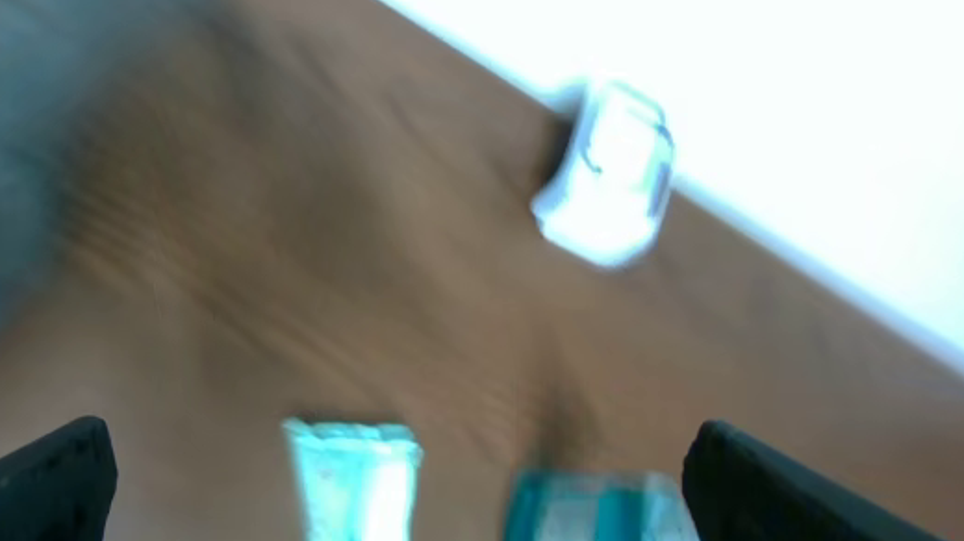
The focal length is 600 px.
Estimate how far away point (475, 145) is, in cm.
56.0
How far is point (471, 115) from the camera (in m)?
0.571
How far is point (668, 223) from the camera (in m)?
0.636
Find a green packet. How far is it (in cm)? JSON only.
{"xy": [356, 460], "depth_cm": 40.3}
